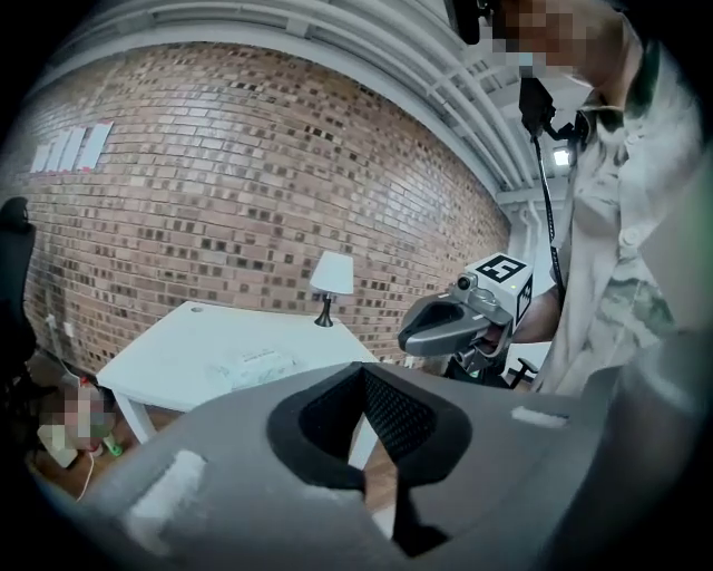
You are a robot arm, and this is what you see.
Prompt: is the spot at pixel (438, 194) nearer to camera compared to the spot at pixel (375, 389)
Answer yes or no.
Response: No

Prompt: What distance separates the spot at pixel (248, 281) from the camera?
Response: 28.2 inches

Prompt: What is the distance between the camera and the spot at pixel (423, 276)?
Response: 48.8 inches

Prompt: I'd like the distance from the camera to the spot at pixel (343, 192).
Response: 33.5 inches

Prompt: Tell me the distance from the camera to the spot at pixel (352, 326).
Response: 40.2 inches

